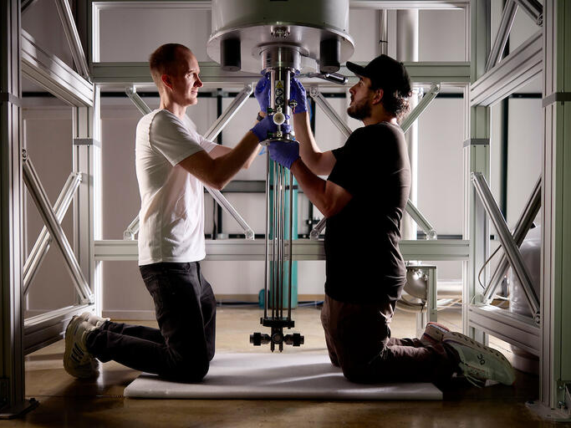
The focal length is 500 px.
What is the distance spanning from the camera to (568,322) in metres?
2.06

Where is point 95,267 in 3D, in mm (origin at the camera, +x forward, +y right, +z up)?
(3190, -1215, -340)

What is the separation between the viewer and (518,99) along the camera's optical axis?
571 centimetres

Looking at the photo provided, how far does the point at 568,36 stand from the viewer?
204 centimetres

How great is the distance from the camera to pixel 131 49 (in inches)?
212

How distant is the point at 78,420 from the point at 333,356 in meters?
1.29

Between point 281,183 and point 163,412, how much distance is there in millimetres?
1227

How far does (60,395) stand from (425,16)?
17.6 ft

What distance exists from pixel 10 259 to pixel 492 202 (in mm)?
2437

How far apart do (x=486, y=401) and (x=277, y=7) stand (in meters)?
1.95

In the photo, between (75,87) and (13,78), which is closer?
(13,78)

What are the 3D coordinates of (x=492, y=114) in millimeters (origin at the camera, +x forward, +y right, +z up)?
(5753, 2359, 1137)

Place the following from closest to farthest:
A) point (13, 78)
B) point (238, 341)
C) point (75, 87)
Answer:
point (13, 78)
point (75, 87)
point (238, 341)

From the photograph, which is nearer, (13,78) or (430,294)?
(13,78)

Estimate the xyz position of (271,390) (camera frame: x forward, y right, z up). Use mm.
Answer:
(2279, -65, -803)

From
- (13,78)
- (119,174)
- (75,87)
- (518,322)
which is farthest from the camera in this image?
(119,174)

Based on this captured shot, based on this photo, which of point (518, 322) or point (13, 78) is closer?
point (13, 78)

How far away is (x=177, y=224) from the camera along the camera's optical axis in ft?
7.92

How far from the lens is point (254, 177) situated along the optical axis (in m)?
5.65

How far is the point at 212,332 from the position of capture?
8.98 ft

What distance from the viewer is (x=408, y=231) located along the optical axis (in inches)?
159

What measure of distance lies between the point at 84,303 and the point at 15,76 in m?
1.51

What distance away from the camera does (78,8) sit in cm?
322
